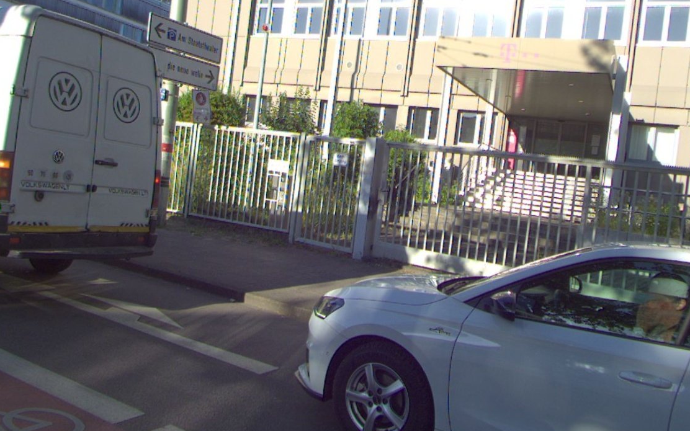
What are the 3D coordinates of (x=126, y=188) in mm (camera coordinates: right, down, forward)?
(-2222, -272, 6251)

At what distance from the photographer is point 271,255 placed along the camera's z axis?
9977 millimetres

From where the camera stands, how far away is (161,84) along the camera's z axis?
6.53m

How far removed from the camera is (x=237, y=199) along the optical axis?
42.1ft

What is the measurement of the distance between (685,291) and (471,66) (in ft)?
47.6

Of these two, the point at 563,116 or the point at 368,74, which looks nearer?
the point at 563,116

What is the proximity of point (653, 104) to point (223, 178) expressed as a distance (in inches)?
743

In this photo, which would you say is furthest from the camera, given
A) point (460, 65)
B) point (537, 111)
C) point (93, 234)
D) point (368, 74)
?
point (368, 74)

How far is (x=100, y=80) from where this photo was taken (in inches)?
231

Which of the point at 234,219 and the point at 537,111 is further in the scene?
the point at 537,111

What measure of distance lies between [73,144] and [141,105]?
3.08 feet

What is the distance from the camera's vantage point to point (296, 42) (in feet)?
102

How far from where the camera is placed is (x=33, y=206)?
17.5 feet

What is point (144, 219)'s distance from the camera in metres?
6.49

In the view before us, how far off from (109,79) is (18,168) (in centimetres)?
126

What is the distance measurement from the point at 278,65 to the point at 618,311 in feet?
94.4

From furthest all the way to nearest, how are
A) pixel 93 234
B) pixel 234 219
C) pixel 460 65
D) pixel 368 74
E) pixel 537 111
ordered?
pixel 368 74 > pixel 537 111 > pixel 460 65 > pixel 234 219 > pixel 93 234

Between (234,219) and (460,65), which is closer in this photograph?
(234,219)

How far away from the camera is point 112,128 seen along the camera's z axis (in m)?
6.02

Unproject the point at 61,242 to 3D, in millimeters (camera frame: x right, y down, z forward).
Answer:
(-2561, 230, 5561)

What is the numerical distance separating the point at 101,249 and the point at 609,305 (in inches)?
180

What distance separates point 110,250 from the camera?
19.8 ft

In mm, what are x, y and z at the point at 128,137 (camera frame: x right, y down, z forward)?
(-2198, -768, 6206)
